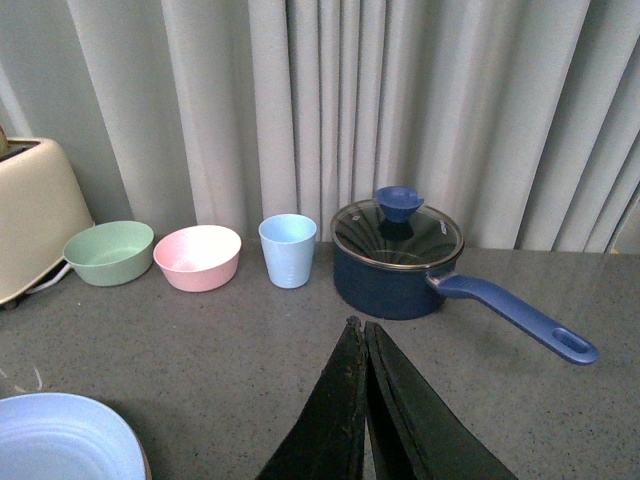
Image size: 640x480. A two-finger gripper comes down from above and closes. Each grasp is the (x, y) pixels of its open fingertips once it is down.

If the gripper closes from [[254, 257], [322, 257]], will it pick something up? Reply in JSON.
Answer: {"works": true}

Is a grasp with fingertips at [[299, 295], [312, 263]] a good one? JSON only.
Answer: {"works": false, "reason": "finger_hits_object"}

